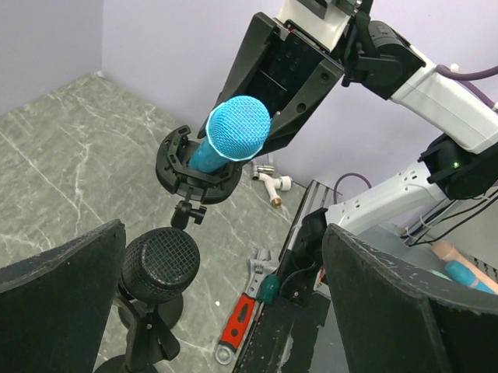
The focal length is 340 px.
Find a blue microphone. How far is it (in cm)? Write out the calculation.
Location: (239, 120)
Opposite edges: (206, 125), (260, 149)
Span in pixels = sqrt((260 - 206)^2 + (149 - 125)^2) = 59 px
Physical span ≈ 4.6 cm
Distance = focal length * physical span / span in pixels = 340 * 4.6 / 59 = 26.5 cm
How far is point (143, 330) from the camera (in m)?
0.26
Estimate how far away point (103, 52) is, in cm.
96.3
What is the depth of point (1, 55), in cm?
68.2
